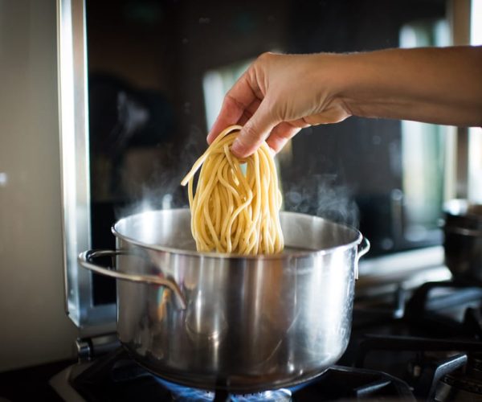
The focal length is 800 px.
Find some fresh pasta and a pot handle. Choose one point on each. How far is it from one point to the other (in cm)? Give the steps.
Fresh pasta: pixel (235, 199), depth ≈ 87.0 cm
Pot handle: pixel (128, 276), depth ≈ 71.5 cm
Offset across the image ≈ 11.8 cm
Depth offset = 87.0 - 71.5 = 15.5 cm
Straight-line distance = √(offset across the image² + depth offset²) = √(11.8² + 15.5²) = 19.5 cm
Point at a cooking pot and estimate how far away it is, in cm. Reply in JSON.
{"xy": [233, 301], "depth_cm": 70.8}
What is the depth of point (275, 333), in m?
0.722
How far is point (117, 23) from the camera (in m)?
0.920
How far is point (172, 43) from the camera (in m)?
0.961
